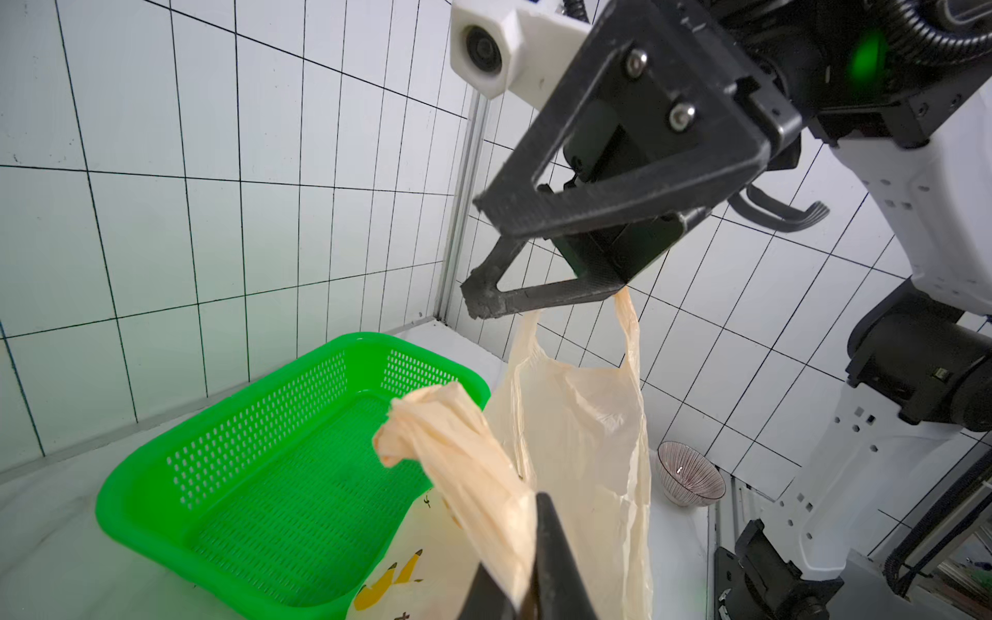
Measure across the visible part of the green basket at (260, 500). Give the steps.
Real span ≈ 34.9 cm
Edge pixels: (200, 585), (367, 333)
Span in the image = √((367 − 200)² + (585 − 333)²) = 302 px
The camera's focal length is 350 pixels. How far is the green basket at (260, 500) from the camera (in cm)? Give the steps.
Distance from the camera = focal length × real span / span in the image = 350 × 34.9 / 302 = 40.4 cm
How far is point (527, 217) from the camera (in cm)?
8.9
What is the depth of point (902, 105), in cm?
15.6
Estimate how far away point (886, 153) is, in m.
0.20
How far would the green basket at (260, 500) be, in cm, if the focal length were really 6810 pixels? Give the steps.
Distance from the camera = focal length × real span / span in the image = 6810 × 34.9 / 302 = 787.0 cm
